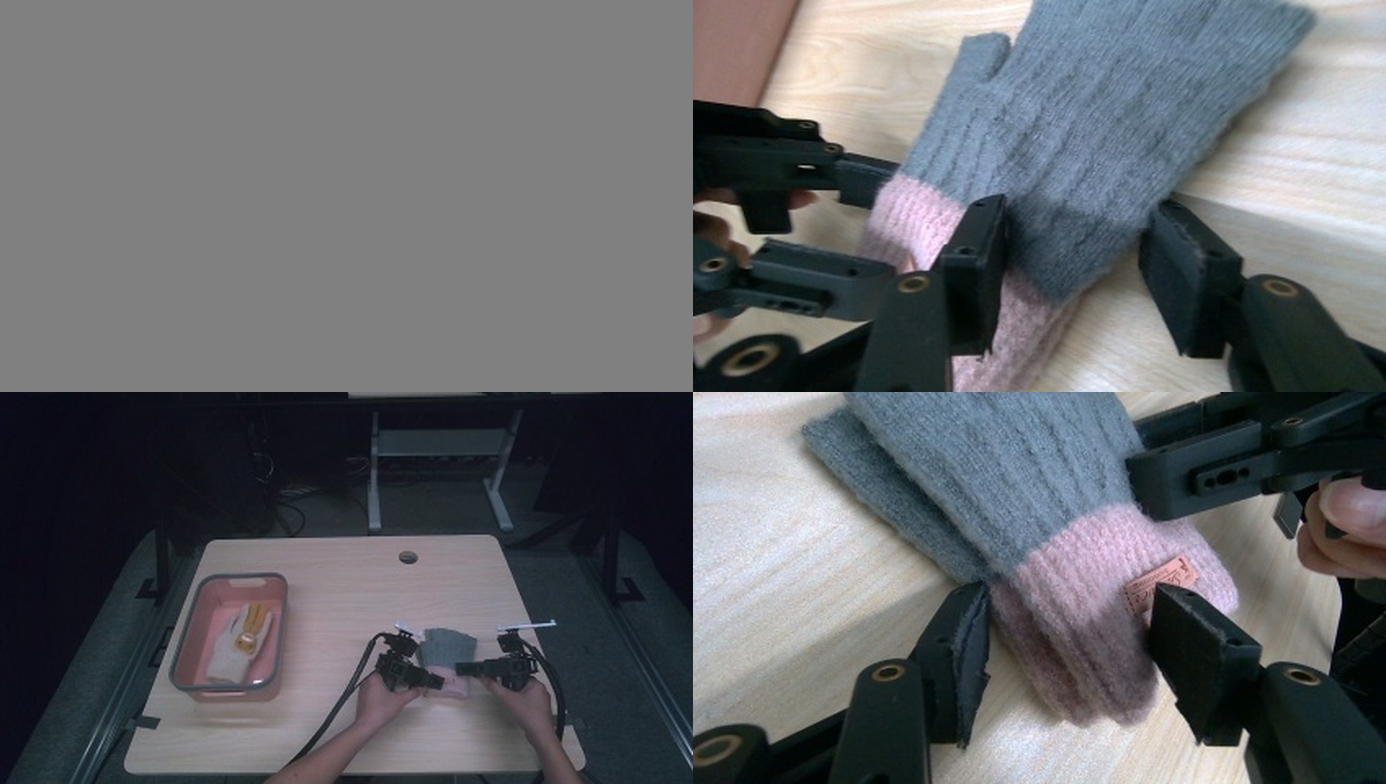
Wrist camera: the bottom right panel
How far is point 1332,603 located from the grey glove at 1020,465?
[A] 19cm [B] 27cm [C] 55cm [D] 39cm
B
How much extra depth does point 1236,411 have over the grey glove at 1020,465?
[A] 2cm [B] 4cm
B
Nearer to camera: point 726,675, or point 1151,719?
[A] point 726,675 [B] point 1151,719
A
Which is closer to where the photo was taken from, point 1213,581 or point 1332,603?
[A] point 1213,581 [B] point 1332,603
A
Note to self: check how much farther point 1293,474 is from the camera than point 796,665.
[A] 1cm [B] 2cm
B
